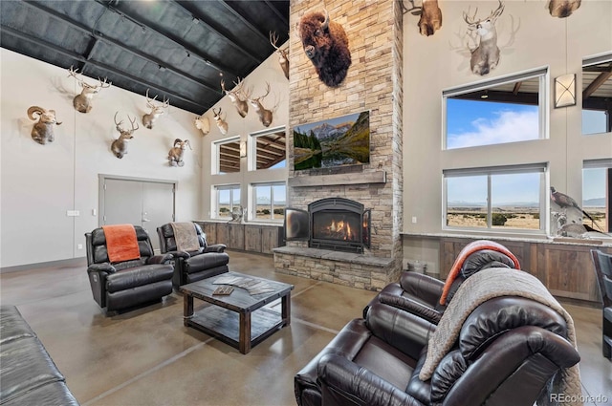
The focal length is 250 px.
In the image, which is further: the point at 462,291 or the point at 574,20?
the point at 574,20

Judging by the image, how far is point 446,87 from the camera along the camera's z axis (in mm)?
4703

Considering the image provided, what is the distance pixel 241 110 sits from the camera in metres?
7.24

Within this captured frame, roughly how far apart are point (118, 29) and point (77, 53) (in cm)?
113

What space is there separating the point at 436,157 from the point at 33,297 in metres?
6.97

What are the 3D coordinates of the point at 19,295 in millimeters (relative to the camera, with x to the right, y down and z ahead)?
(-4350, 1409, 3863)

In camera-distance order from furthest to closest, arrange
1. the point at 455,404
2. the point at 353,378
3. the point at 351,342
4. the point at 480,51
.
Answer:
1. the point at 480,51
2. the point at 351,342
3. the point at 353,378
4. the point at 455,404

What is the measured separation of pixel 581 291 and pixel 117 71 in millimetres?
9875

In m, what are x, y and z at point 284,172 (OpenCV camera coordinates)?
(-0.58, -0.83, 6.88)

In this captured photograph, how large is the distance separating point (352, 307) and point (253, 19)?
657cm

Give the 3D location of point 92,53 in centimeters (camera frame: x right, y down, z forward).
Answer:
(-480, -337, 571)

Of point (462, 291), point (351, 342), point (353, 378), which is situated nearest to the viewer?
point (353, 378)

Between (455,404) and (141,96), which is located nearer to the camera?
(455,404)

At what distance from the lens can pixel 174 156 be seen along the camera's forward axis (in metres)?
7.80

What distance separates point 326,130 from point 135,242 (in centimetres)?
389

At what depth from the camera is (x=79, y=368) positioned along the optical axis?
7.16 ft

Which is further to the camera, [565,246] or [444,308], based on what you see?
[565,246]

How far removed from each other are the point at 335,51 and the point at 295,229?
3.67 m

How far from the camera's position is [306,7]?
18.0 ft

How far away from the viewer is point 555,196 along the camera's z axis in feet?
12.6

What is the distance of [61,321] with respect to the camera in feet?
9.91

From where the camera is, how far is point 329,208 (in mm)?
5113

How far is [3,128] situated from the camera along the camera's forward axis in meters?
5.08
